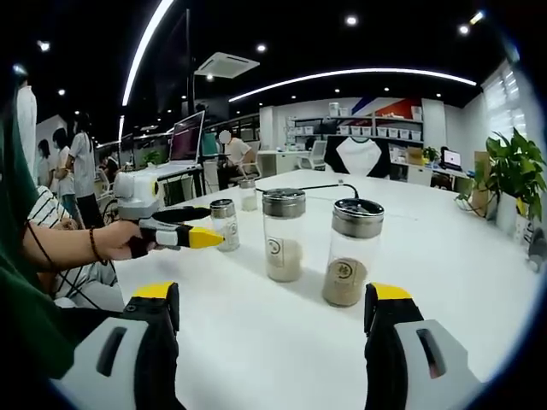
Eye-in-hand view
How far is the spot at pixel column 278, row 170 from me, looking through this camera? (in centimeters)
370.2 cm
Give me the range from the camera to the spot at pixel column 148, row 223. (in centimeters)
22.3 cm
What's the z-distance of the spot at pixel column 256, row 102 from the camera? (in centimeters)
595.1 cm
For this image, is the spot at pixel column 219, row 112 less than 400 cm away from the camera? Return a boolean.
True
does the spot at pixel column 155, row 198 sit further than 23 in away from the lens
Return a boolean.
False
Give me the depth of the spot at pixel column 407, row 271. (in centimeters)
21.3 cm
